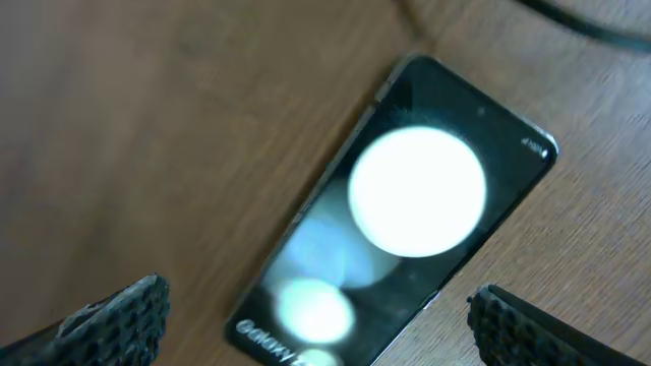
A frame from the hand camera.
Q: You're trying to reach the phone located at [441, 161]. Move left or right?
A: Right.
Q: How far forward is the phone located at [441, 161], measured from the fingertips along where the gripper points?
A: 63 millimeters.
